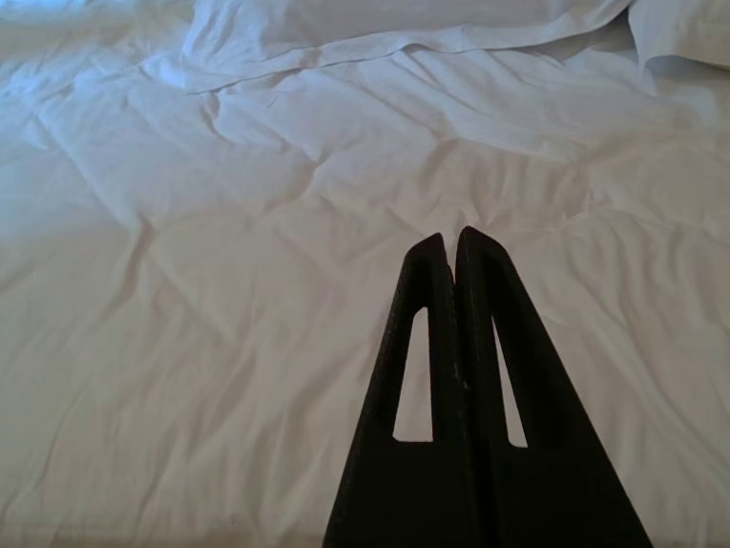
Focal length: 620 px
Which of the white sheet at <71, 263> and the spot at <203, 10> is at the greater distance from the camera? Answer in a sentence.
The spot at <203, 10> is the farther one.

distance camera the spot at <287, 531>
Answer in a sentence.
It's roughly 413mm from the lens.

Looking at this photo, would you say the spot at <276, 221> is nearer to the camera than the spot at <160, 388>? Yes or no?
no

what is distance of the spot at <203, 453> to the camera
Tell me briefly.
Roughly 446mm.

